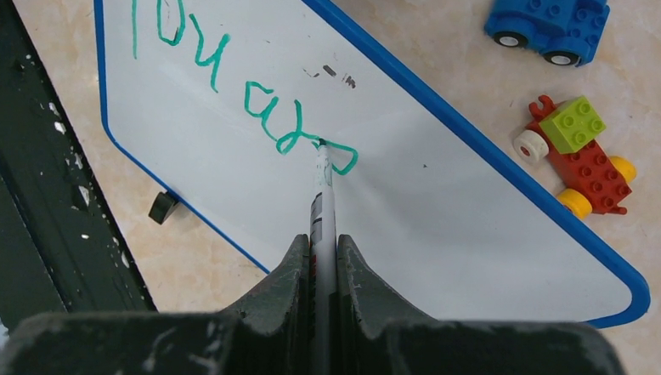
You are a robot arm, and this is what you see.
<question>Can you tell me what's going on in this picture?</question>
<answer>A black gripper is holding a slim white marker against a blue-edged whiteboard that has green handwriting on it. Toy brick vehicles sit on the pale surface beside the board, and a dark, chipped surface shows along the left side.</answer>
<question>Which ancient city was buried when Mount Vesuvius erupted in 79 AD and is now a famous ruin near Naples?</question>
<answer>Pompeii was buried by that eruption.</answer>
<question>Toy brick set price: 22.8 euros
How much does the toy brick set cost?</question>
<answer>The toy brick set costs 22.8 euros.</answer>
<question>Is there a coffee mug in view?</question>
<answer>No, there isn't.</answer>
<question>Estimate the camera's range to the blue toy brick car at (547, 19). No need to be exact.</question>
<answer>about 28 centimetres</answer>
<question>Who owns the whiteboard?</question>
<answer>I can't tell from the photo who owns it.</answer>
